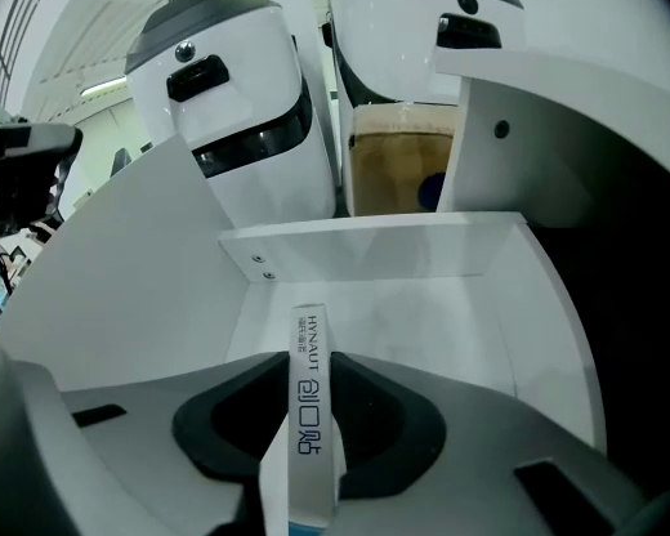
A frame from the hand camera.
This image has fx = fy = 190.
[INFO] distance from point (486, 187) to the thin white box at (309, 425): 208 mm.
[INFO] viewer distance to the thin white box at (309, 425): 83 mm.
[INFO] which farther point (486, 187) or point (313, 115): Point (313, 115).
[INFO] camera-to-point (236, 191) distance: 520 mm.
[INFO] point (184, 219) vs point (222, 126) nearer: Point (184, 219).
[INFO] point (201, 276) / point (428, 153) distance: 296 mm.
